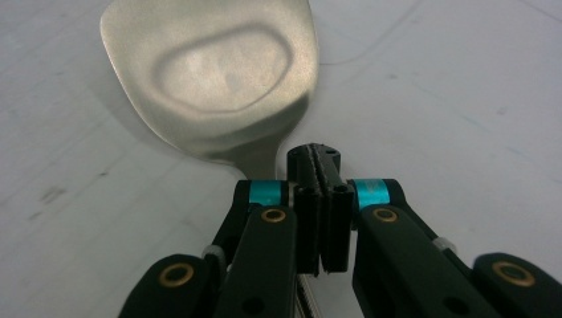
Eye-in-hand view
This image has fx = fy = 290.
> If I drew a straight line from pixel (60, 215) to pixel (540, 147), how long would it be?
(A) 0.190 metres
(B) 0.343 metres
A
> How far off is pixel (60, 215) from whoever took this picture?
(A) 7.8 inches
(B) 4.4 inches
B
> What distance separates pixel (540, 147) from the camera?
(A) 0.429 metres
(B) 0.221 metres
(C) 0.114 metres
C
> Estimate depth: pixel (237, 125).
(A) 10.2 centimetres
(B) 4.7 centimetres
A
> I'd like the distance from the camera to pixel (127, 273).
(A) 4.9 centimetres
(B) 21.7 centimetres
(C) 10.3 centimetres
C
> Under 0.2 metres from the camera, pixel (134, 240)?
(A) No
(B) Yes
B
